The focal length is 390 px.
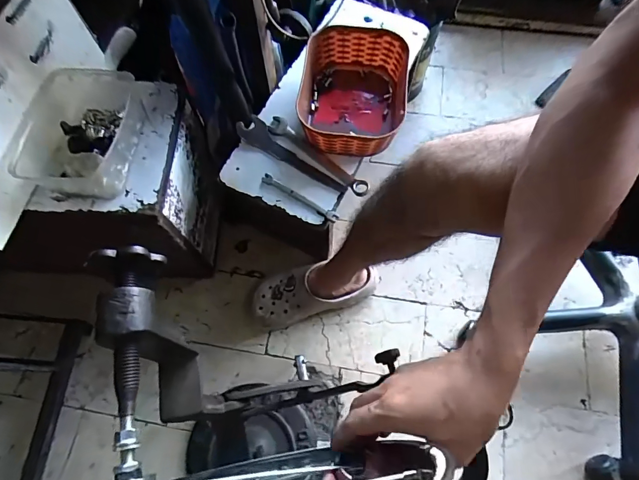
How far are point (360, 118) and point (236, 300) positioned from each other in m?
0.43

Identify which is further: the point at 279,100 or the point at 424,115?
the point at 424,115

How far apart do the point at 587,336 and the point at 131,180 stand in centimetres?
84.4

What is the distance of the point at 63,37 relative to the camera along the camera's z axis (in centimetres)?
53.5

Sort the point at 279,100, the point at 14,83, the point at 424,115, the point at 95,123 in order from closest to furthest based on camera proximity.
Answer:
1. the point at 14,83
2. the point at 95,123
3. the point at 279,100
4. the point at 424,115

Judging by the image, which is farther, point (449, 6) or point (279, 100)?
point (449, 6)

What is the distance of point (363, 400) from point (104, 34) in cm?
78.0

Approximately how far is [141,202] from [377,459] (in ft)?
1.41

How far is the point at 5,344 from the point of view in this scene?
752 mm

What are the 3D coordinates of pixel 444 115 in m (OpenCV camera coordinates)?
(0.303, -0.303, 0.941)

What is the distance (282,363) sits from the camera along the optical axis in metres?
0.74

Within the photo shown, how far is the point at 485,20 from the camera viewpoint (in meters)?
1.02

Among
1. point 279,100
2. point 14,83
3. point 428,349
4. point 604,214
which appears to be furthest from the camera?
point 428,349

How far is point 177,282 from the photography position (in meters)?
0.80

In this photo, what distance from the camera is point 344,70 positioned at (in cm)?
68.2

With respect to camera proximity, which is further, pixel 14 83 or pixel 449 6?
pixel 449 6

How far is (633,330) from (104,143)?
0.89m

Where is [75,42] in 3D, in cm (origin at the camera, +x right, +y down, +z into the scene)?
(-35.3, -28.5, 55.5)

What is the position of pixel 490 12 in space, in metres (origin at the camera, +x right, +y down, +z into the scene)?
(0.443, -0.589, 1.006)

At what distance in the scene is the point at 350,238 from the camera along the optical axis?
56.8cm

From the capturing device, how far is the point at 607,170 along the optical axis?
10.68 inches

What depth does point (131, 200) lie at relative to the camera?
1.742 ft

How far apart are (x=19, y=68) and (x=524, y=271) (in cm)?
61.1
